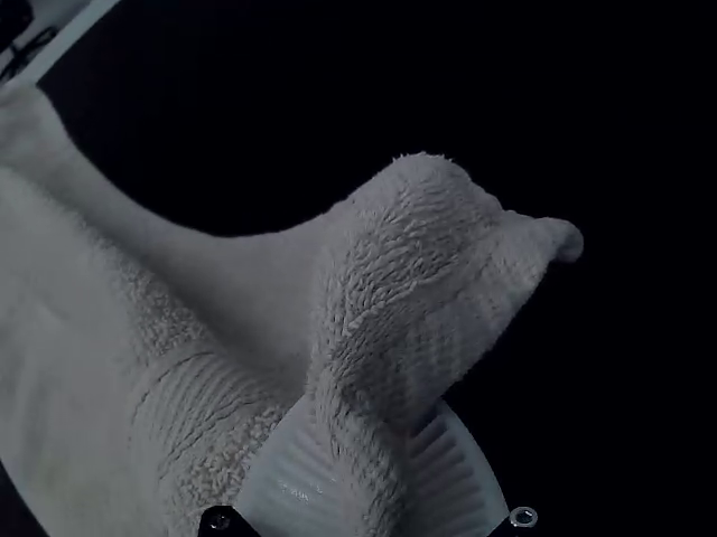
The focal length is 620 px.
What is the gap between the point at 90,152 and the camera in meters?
0.406

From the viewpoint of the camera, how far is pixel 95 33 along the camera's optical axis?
600mm

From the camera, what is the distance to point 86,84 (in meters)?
0.500

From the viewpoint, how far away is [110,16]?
2.019 feet

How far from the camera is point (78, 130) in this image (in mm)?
442

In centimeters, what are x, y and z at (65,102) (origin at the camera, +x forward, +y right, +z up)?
(50.0, -28.6, 16.9)

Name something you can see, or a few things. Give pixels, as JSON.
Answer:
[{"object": "towel", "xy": [392, 270]}]

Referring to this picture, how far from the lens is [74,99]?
0.494 metres

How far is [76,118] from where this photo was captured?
461mm

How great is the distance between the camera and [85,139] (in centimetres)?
42.4
